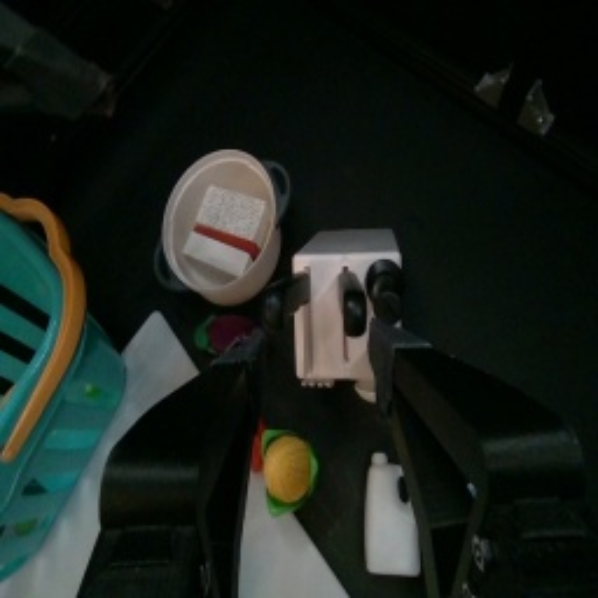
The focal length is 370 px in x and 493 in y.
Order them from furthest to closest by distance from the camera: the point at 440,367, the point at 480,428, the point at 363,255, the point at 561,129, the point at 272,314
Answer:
the point at 561,129 → the point at 363,255 → the point at 272,314 → the point at 440,367 → the point at 480,428

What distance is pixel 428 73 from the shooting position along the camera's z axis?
41.1 centimetres

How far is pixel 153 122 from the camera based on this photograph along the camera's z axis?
479 mm

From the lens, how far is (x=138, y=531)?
2.78 inches

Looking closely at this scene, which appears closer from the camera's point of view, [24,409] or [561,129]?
[24,409]

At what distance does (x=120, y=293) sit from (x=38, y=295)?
78 mm

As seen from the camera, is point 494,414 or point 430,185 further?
point 430,185

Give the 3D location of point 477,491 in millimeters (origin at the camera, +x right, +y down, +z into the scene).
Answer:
(37, 28, 75)

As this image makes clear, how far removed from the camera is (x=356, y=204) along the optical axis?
15.50 inches

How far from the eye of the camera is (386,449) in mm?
327

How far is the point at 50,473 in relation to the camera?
1.020 feet

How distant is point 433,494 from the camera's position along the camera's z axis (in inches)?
4.18

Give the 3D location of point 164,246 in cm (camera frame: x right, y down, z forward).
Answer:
(-13.1, -4.5, 35.8)

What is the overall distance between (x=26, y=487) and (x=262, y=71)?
41.4 centimetres

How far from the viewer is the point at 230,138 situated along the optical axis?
1.471 feet

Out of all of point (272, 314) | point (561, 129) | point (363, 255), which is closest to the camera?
point (272, 314)

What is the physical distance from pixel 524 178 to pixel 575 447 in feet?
1.182

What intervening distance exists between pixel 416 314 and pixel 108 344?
29.5 centimetres

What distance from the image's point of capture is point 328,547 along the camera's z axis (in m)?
0.315

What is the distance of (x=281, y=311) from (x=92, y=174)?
0.411 m

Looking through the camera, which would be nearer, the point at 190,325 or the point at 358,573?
the point at 358,573

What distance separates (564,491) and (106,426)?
0.385 m

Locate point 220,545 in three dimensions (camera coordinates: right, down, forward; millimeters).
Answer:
(-21, 48, 99)
